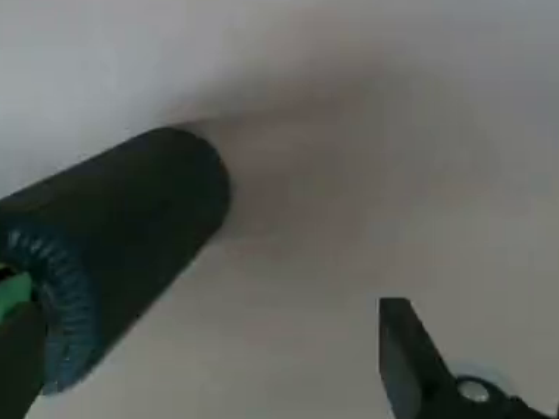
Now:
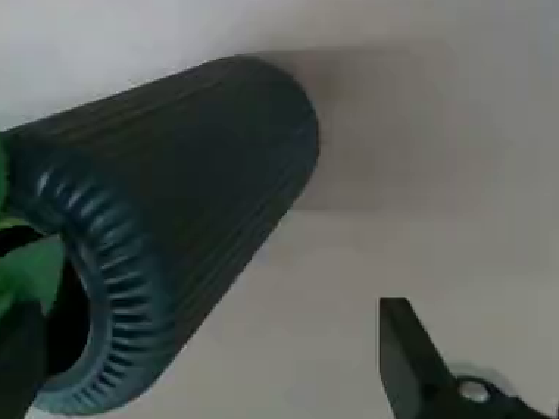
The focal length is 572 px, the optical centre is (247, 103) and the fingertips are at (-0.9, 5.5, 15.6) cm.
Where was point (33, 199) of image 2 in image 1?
[8, 250]
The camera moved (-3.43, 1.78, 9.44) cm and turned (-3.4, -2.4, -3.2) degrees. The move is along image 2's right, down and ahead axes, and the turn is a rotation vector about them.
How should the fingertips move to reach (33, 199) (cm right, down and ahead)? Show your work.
Match in image 1: (8, 250)
Lens distortion: small
Corrected for the turn = (8, 250) rotated by (3.4, 2.4, 3.2) degrees = (32, 200)
Shift in x = 32 - 33 = -1 px, too small to triangulate
Depth ≈ 15.1 cm
Right of the camera = (x - centre x) * depth / focal length = (33 - 247) * 15.1 / 572 = -5.6 cm
Down from the camera = (y - centre y) * depth / focal length = (199 - 103) * 15.1 / 572 = 2.5 cm
Offset = (right, down, depth) - fingertips = (-5.6, 2.5, 15.1) - (-0.9, 5.5, 15.6) = (-4.7, -3.0, -0.5) cm
If I closed now, would that point be between the fingertips? no
